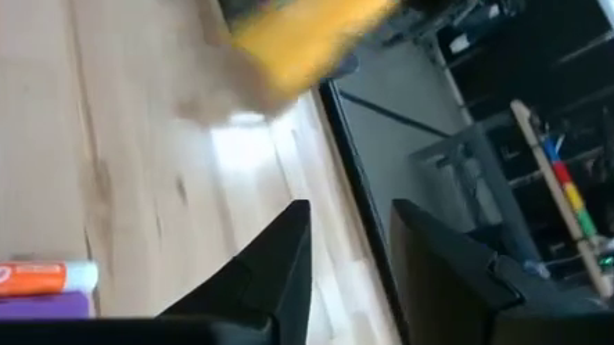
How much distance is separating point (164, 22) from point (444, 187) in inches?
130.39

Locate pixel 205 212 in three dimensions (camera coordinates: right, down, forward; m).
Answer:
(-0.084, 0.033, 0.381)

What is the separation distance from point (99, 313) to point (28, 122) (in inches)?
5.08

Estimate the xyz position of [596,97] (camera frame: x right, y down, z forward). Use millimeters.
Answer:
(2345, -604, 3537)

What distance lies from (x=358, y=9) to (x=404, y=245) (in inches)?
2.09

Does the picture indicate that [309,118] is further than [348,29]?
Yes

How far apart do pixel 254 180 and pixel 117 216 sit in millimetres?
156

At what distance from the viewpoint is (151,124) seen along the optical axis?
371 millimetres

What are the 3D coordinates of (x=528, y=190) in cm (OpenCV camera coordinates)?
(156.6, 12.5, 314.7)

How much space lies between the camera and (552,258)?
9.900ft

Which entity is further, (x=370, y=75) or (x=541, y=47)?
(x=541, y=47)

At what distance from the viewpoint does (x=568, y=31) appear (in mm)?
3673

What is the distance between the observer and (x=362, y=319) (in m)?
0.50

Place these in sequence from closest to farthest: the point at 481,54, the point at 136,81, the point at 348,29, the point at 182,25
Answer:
the point at 348,29 < the point at 136,81 < the point at 182,25 < the point at 481,54

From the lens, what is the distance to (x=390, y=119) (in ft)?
10.60

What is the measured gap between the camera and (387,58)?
12.305 ft

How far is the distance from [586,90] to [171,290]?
410.1 cm

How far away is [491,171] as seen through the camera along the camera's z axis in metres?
3.20

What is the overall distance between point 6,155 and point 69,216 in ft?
0.17

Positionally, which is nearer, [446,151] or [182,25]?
[182,25]

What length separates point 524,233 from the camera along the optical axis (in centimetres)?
306.8

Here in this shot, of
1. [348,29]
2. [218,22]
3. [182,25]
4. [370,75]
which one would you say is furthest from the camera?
[370,75]

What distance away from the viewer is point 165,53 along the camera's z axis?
41.7 centimetres
